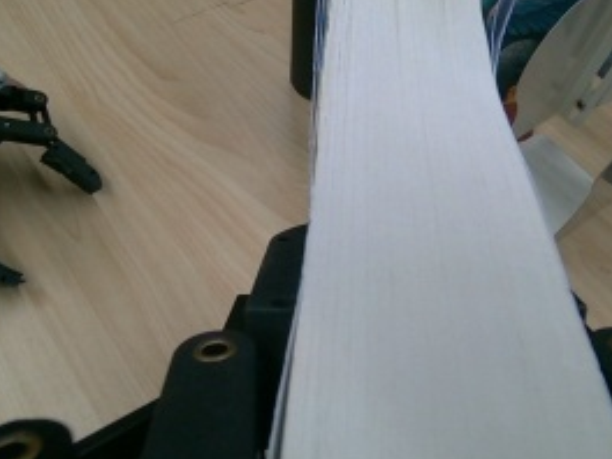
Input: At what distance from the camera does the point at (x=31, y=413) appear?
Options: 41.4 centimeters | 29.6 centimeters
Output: 29.6 centimeters
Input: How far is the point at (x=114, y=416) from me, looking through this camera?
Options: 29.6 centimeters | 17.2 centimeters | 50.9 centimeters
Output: 29.6 centimeters
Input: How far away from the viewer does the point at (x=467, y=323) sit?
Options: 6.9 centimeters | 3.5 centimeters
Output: 6.9 centimeters
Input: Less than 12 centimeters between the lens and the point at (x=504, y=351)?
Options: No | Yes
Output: Yes
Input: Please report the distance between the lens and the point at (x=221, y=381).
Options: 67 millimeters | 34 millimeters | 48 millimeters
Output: 67 millimeters
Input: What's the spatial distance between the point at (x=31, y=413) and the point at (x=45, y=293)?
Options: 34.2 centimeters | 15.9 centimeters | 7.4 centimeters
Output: 7.4 centimeters
